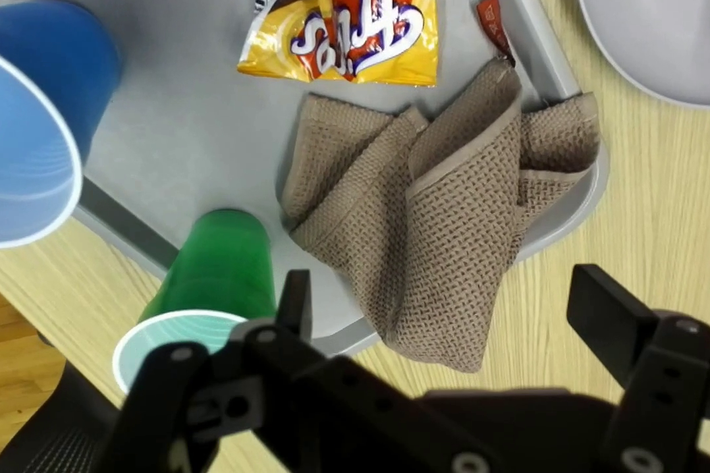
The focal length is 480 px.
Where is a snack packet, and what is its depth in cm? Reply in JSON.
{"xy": [353, 40], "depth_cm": 26.0}
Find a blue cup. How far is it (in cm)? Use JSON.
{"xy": [22, 60], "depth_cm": 17.0}
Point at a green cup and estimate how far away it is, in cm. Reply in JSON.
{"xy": [215, 294], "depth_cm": 24.7}
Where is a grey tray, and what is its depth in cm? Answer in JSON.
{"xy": [189, 159], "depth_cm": 31.5}
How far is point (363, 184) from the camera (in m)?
0.307
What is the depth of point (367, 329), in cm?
40.7
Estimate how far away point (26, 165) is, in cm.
23.7
